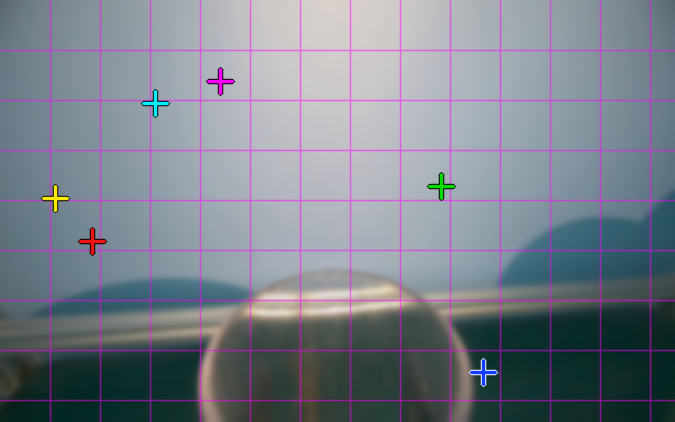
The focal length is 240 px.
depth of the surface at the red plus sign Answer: Around 28.4 centimeters.
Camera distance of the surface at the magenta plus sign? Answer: Somewhere near 23.8 centimeters.
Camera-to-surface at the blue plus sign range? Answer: The camera is 35.1 centimeters from the surface at the blue plus sign.
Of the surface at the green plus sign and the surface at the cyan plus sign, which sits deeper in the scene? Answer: The surface at the green plus sign, by depth.
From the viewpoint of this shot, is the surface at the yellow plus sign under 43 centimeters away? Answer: yes
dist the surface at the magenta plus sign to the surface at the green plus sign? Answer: Estimated: 28.6 centimeters.
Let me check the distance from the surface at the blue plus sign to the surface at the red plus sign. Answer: About 55.0 centimeters apart.
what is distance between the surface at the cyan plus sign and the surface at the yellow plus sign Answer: 15.4 centimeters or so.
